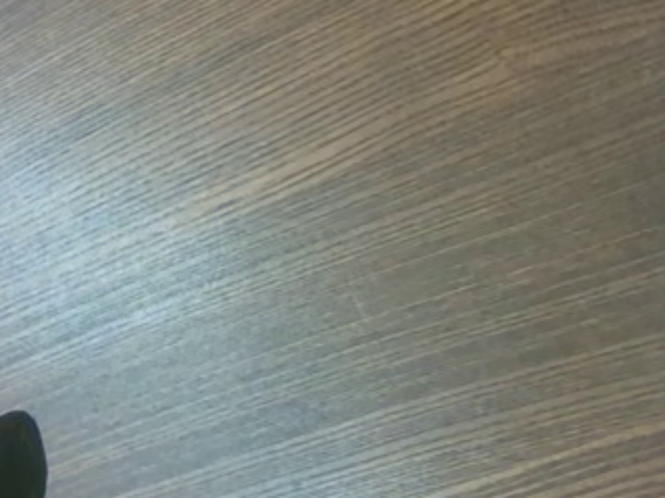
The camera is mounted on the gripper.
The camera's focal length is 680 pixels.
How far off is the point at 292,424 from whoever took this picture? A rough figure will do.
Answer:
Approx. 10in.
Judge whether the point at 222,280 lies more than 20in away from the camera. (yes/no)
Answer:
No.
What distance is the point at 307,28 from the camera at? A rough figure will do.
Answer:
Approx. 9in.
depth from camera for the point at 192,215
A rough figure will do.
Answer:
Approx. 10in.
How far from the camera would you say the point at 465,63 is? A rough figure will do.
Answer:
Approx. 9in.
